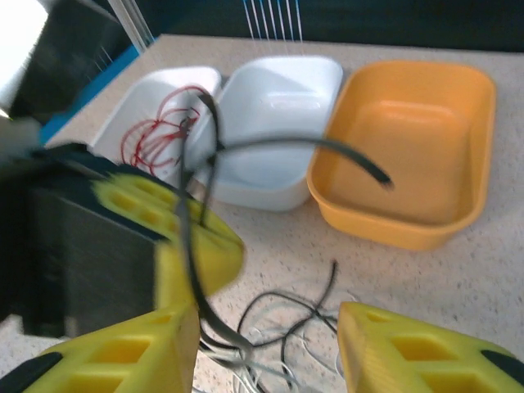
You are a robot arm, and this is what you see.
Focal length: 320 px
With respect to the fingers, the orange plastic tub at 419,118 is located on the right.
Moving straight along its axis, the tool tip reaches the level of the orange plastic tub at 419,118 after 36.4cm.
